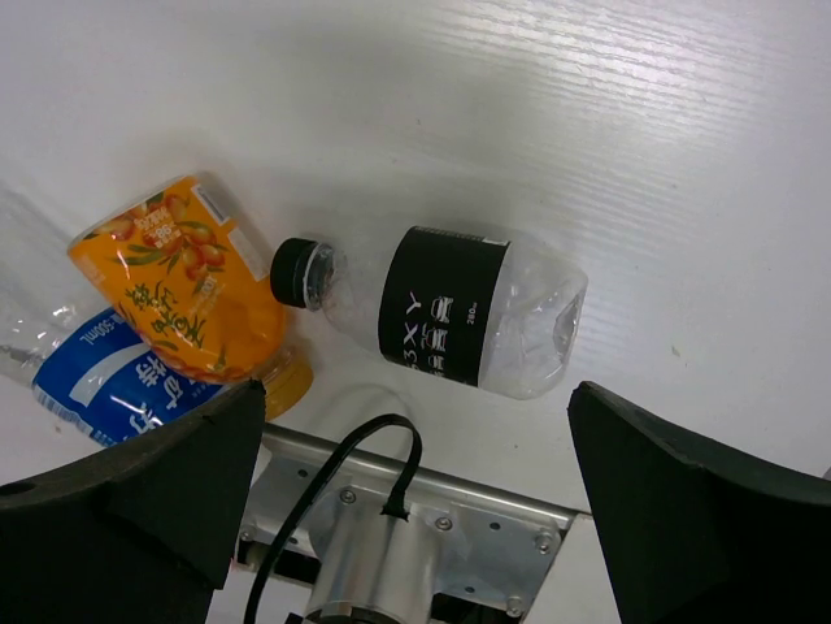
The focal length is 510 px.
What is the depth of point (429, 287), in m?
0.198
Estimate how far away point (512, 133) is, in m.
0.220
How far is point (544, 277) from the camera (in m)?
0.204
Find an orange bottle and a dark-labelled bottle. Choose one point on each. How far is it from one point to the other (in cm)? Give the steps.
Orange bottle: pixel (187, 293), depth ~ 21.9 cm
Dark-labelled bottle: pixel (448, 312), depth ~ 19.7 cm
Gap in the image plane ~ 11.1 cm
Depth gap = 21.9 - 19.7 = 2.2 cm
Distance = sqrt(gap in the image plane**2 + depth gap**2) = sqrt(11.1**2 + 2.2**2) = 11.3 cm
